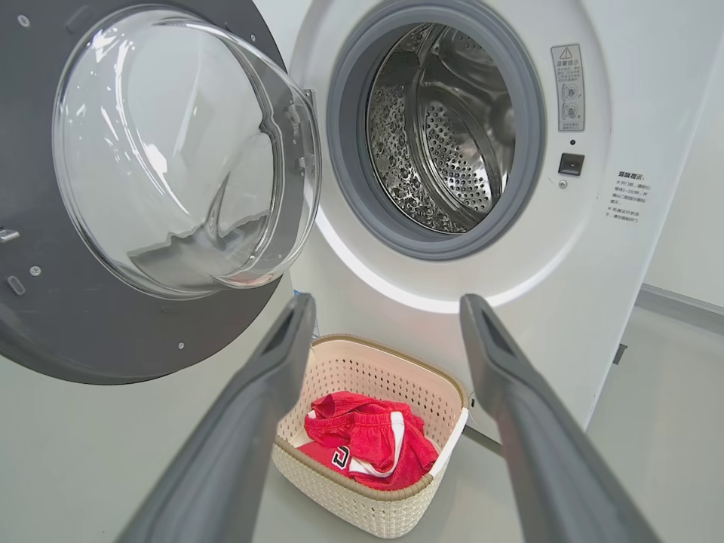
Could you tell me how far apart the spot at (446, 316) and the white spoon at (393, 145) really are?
Not found
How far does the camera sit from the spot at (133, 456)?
Around 56.9 centimeters
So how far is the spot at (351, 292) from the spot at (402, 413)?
Around 22.0 centimeters
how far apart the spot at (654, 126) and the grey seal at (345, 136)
Around 37.9 centimeters
